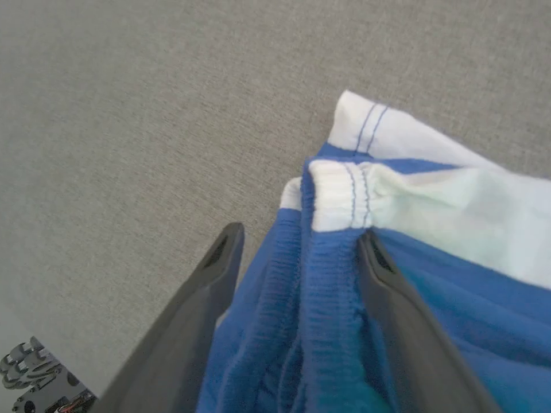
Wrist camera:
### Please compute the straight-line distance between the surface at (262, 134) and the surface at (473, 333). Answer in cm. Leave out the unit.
12.8

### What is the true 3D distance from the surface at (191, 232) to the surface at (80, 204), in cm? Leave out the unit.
8.5

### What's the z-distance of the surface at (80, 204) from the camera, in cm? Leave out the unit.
18.3

